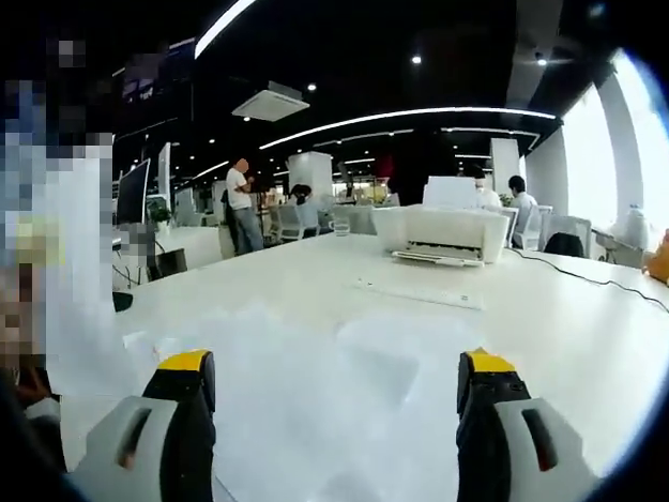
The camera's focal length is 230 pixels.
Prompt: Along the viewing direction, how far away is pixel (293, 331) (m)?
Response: 0.295 metres

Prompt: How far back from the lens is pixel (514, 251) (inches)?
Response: 25.7 inches

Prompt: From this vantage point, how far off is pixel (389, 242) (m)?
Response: 0.728 metres

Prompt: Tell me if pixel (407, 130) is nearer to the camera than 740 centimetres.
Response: Yes

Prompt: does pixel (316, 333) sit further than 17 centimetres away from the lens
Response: Yes

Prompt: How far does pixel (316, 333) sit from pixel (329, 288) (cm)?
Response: 16.3 centimetres

